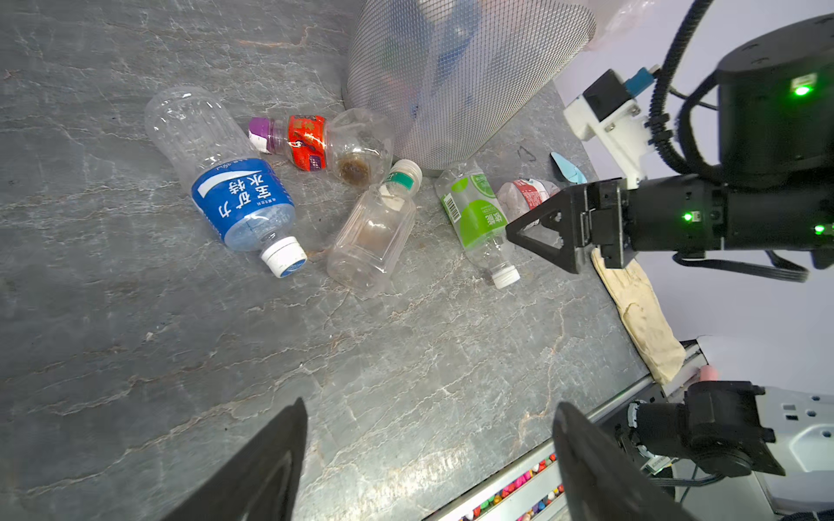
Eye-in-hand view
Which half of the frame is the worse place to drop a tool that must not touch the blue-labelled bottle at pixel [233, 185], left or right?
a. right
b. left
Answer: b
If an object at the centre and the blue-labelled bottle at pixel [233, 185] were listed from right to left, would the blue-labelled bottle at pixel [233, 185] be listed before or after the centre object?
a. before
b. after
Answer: b
